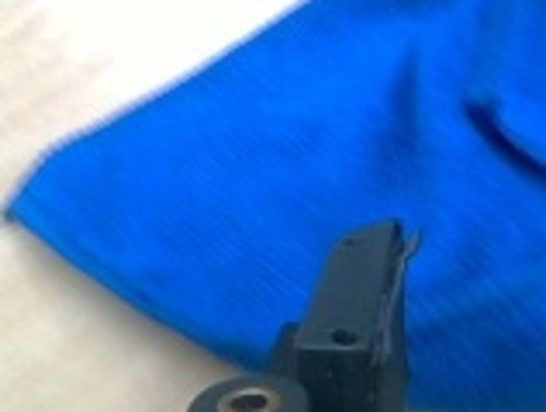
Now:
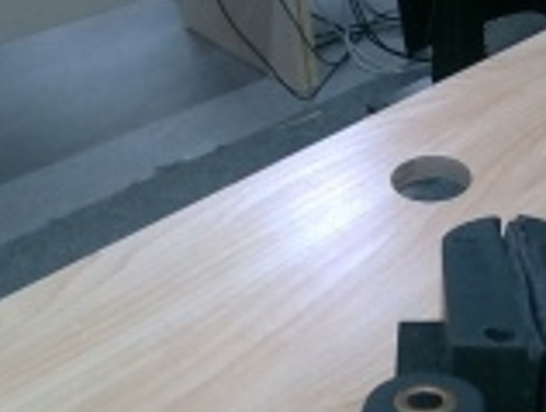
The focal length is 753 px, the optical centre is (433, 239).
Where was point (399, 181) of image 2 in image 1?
out of view
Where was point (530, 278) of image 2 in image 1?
on the gripper
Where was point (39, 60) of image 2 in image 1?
out of view
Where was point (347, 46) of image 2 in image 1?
out of view
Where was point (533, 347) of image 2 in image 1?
on the gripper
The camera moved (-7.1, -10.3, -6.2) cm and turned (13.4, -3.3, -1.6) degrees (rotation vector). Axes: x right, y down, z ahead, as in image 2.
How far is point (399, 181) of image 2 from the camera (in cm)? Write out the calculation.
In image 1: out of view, so can't triangulate
Estimated depth ≈ 46.2 cm
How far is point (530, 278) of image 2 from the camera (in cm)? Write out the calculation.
In image 1: it moves with the camera, so can't triangulate
Estimated depth ≈ 9.5 cm
